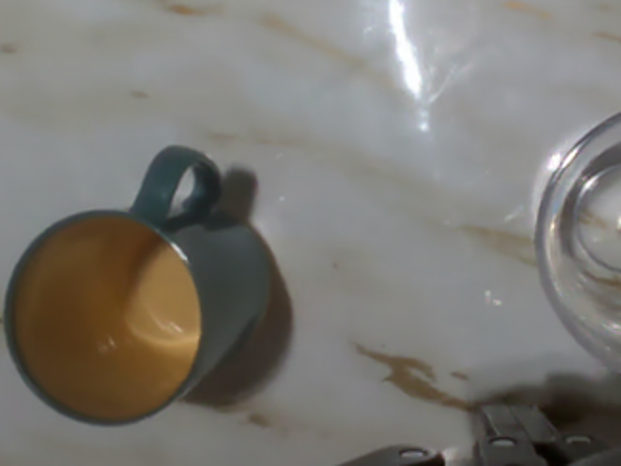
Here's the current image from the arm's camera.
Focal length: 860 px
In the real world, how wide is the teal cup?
approx. 7.9 cm

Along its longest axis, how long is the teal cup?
approx. 12.2 cm

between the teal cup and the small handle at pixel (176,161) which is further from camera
the teal cup

